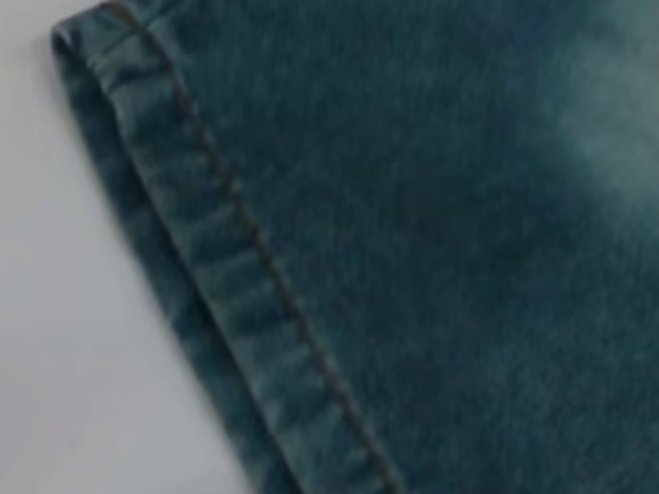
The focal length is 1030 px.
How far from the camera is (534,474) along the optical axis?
22.8 cm

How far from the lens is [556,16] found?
0.260 meters

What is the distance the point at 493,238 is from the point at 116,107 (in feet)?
0.309

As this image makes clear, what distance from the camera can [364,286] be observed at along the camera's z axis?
0.780ft

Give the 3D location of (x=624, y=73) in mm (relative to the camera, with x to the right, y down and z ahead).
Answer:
(71, -42, 257)

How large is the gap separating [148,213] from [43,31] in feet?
0.186

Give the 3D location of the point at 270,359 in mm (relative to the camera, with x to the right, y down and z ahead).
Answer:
(-13, 25, 231)

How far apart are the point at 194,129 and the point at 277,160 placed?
2.1 centimetres

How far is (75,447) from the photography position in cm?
22.5

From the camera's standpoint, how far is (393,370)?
0.232 m

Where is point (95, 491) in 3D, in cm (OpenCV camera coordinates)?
(-5.0, 5.3, 22.2)

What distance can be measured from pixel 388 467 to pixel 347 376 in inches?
0.83

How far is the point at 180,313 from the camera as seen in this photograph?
235mm

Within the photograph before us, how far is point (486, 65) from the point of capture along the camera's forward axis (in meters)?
0.255

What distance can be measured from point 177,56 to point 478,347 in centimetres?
9.9

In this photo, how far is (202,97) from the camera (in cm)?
24.8

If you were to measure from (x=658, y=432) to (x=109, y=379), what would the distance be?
0.390 feet

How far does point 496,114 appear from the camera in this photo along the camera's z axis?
0.252 m
